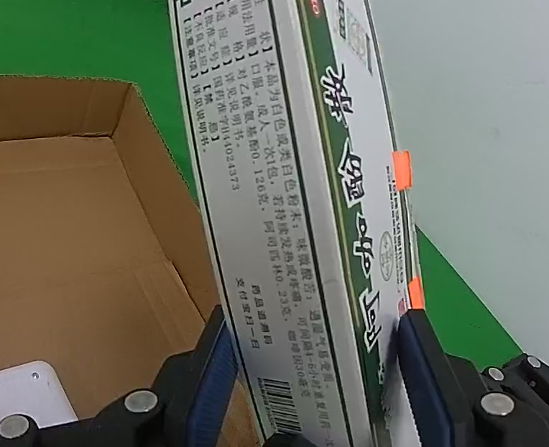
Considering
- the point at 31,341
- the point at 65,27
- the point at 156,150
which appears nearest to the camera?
the point at 31,341

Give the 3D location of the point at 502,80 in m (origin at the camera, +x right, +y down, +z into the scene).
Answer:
(0.312, -0.196, 0.526)

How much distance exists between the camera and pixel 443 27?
0.572 metres

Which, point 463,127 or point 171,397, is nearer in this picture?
point 171,397

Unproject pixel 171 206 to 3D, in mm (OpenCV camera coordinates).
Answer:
(-87, -13, 364)

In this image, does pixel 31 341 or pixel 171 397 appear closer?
pixel 171 397

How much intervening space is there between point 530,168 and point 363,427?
544 millimetres

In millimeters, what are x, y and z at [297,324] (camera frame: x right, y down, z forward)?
(5, 24, 103)

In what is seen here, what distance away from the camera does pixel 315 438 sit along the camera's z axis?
0.109 metres

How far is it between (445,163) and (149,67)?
0.456 meters

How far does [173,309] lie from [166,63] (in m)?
0.420

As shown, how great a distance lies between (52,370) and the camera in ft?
0.806

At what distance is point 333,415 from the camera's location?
104mm

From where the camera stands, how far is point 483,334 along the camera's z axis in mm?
547

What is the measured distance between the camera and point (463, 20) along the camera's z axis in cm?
54.8

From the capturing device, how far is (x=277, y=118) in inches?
3.71

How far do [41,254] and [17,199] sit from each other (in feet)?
0.194

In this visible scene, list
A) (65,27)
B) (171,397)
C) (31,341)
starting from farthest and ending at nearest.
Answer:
(65,27), (31,341), (171,397)

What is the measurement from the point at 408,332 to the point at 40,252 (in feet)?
0.990

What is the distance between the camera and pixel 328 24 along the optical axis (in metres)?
0.099

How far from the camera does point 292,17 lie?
0.087m

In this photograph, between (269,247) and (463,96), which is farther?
(463,96)

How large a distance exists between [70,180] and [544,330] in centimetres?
62.4
